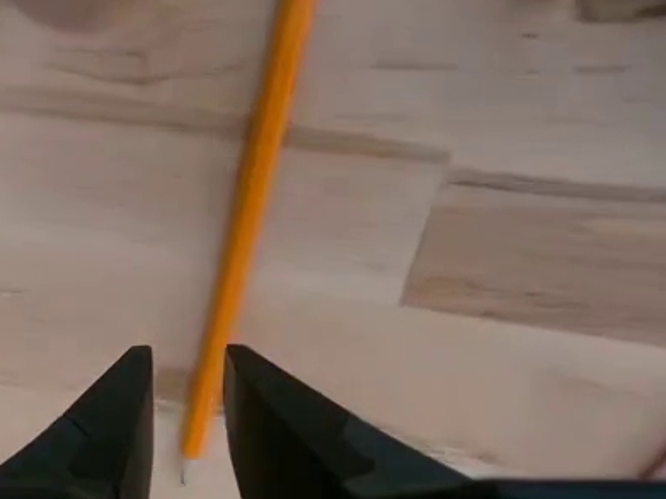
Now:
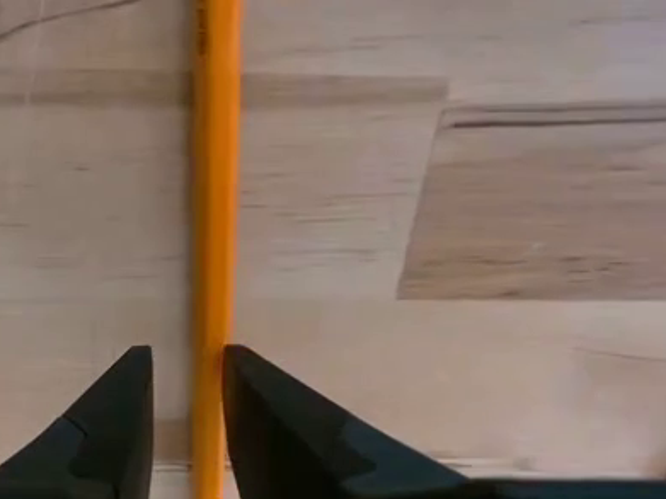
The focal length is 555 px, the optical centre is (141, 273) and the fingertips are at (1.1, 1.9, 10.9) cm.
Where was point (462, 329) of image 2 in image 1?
[447, 337]
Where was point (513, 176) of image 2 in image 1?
[495, 225]
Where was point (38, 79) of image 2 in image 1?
[163, 112]
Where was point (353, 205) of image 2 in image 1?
[369, 229]
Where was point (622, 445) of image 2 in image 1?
[573, 449]
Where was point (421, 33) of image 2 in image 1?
[434, 115]
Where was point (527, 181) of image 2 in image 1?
[505, 230]
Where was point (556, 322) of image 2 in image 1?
[523, 343]
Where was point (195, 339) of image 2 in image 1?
[211, 314]
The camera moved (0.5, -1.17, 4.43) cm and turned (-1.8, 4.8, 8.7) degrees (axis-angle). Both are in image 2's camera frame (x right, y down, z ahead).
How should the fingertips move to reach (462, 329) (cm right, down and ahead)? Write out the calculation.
In image 1: (447, 337)
Lens distortion: small
Corrected for the turn = (447, 337) rotated by (1.8, -4.8, -8.7) degrees = (393, 276)
Parallax in x = 393 - 462 = -69 px
Pixels from centre = 393 - 141 = 252 px
Depth = (focal length * move right - pixels from centre * move ahead) / parallax = (555 * 0.5 - 252 * 4.43) / (-69) = (277.5 - 1116.36) / (-69) = -838.86 / (-69) = 12.2 cm
Right of the camera = (x - centre x) * depth / focal length = (462 - 141) * 12.2 / 555 = 7.1 cm
Down from the camera = (y - centre y) * depth / focal length = (329 - 273) * 12.2 / 555 = 1.2 cm
Offset = (right, down, depth) - fingertips = (7.1, 1.2, 12.2) - (1.1, 1.9, 10.9) = (6.0, -0.7, 1.3) cm
Between the fingers? no
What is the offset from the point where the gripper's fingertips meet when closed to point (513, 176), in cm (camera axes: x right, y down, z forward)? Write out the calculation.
In image 1: (495, 225)
Lens distortion: small
Corrected for the turn = (495, 225) rotated by (1.8, -4.8, -8.7) degrees = (422, 163)
Parallax in x = 422 - 513 = -91 px
Pixels from centre = 422 - 141 = 281 px
Depth = (focal length * move right - pixels from centre * move ahead) / parallax = (555 * 0.5 - 281 * 4.43) / (-91) = (277.5 - 1244.83) / (-91) = -967.33 / (-91) = 10.6 cm
Right of the camera = (x - centre x) * depth / focal length = (513 - 141) * 10.6 / 555 = 7.1 cm
Down from the camera = (y - centre y) * depth / focal length = (176 - 273) * 10.6 / 555 = -1.9 cm
Offset = (right, down, depth) - fingertips = (7.1, -1.9, 10.6) - (1.1, 1.9, 10.9) = (6.0, -3.8, -0.3) cm
Between the fingers? no
